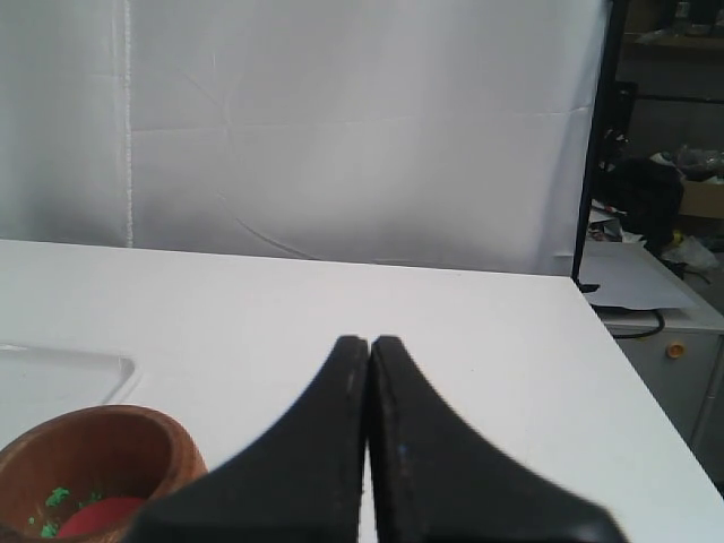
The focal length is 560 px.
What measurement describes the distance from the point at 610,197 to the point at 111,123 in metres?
2.059

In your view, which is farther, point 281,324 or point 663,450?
point 281,324

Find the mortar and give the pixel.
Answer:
(96, 458)

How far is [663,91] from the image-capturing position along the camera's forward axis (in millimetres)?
2608

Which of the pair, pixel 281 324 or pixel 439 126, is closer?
pixel 281 324

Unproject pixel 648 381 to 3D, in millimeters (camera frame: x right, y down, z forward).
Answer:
(461, 214, 902)

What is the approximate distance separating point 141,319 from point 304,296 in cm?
17.4

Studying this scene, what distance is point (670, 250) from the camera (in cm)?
217.6

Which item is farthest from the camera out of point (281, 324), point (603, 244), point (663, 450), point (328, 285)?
point (603, 244)

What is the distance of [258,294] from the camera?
2.106 feet

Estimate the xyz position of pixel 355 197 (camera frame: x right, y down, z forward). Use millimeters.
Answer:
(-7, -72, 786)

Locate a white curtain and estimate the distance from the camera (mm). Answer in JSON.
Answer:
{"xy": [362, 126], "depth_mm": 749}

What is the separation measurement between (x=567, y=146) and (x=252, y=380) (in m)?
0.509

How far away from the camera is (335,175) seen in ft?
2.548

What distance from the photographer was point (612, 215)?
6.919ft

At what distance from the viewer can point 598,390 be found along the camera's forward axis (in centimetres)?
50.0

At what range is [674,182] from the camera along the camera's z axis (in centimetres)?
220.7

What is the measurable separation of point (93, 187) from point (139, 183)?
0.063 meters

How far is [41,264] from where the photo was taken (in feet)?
2.252
